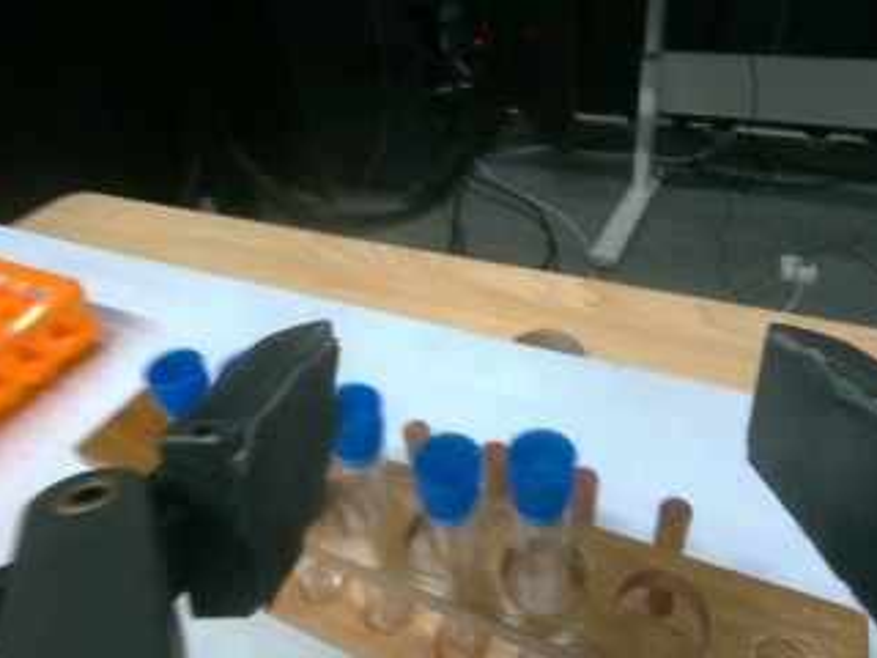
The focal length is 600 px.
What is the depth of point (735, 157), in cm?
183.4
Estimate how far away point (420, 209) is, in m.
1.770
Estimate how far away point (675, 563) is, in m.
0.154
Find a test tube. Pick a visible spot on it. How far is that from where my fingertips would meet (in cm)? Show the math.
Where the fingertips would meet: at (530, 363), depth ≈ 11.2 cm
Test tube: at (544, 456), depth ≈ 13.8 cm
Ahead = object depth − fingertip depth = 13.8 − 11.2 = 2.6 cm
Right of the fingertips ≈ 0.5 cm
Down from the fingertips ≈ 2.3 cm
Total distance = √(ahead² + right² + down²) = √(2.6² + 0.5² + 2.3²) = 3.5 cm
